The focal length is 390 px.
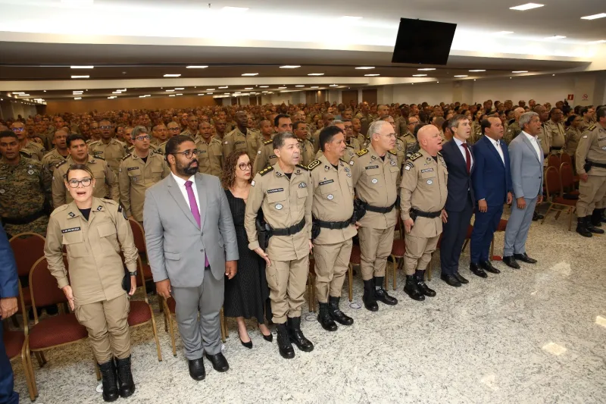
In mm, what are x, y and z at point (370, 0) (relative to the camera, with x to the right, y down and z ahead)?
(933, -2804, 5371)

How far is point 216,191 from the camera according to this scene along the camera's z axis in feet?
8.87

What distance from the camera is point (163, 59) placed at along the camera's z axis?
6.84m

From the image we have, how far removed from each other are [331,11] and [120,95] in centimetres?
1970

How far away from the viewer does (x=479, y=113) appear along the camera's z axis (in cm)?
978

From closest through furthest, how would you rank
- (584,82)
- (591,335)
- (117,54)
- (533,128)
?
(591,335), (533,128), (117,54), (584,82)

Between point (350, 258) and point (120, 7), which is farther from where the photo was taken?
point (120, 7)

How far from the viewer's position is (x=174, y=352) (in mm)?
3102

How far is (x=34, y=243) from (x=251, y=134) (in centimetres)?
425

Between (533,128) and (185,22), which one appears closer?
(533,128)

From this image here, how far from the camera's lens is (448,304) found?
12.1ft

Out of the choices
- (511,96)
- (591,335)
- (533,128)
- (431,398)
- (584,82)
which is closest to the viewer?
(431,398)

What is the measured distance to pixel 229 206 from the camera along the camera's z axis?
2.94 metres

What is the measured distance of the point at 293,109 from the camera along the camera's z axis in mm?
15281

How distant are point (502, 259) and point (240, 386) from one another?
11.3 ft

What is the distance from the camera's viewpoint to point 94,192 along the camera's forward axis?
4.31m

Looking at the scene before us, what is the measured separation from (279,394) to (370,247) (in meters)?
1.50

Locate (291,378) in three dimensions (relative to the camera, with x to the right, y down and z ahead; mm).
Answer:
(-84, 1268, 2773)

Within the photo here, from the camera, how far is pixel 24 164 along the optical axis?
384 cm

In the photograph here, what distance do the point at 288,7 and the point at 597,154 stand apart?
4.67m

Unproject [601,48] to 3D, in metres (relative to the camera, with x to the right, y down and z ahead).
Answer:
(9.23, -4.76, 11.95)

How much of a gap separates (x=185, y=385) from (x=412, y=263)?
232 centimetres

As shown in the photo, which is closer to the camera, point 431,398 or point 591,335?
point 431,398
